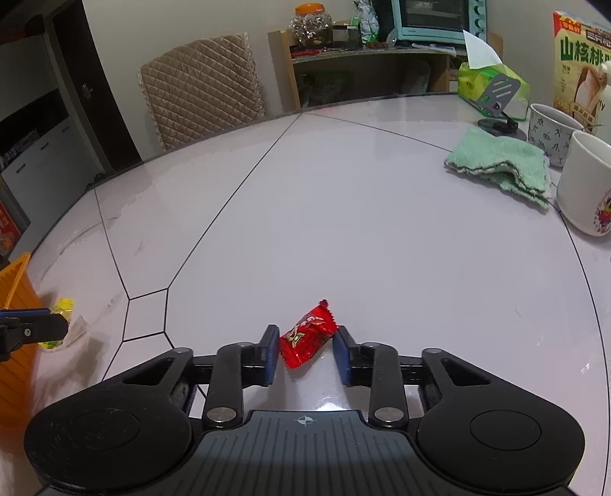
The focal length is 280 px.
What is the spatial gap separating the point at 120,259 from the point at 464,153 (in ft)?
1.322

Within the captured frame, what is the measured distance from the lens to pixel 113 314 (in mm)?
219

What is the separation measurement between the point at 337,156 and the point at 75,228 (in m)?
0.425

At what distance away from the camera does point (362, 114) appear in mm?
422

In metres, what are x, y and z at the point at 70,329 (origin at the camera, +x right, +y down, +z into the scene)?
(-0.244, 0.068, 0.214)

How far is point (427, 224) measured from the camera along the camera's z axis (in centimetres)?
23.0

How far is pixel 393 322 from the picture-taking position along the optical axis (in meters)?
0.177

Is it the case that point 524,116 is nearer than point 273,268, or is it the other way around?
point 273,268

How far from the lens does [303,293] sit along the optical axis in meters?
0.204

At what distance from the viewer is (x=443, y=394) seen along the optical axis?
0.061 metres

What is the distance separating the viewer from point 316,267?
218 mm

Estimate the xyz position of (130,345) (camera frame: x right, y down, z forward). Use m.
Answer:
(-0.144, 0.067, 0.194)

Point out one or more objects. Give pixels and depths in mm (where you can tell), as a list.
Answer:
- tissue box (475,79): 371 mm
- red wrapped candy (307,334): 154 mm
- white mug (584,187)
- patterned mug (549,129)
- green cloth (503,163): 227 mm

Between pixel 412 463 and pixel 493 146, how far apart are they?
0.343 metres

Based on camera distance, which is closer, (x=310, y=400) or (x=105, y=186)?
(x=310, y=400)

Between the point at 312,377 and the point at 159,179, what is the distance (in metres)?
0.378

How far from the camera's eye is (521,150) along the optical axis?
24.9 centimetres

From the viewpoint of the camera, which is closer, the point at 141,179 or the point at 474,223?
the point at 474,223
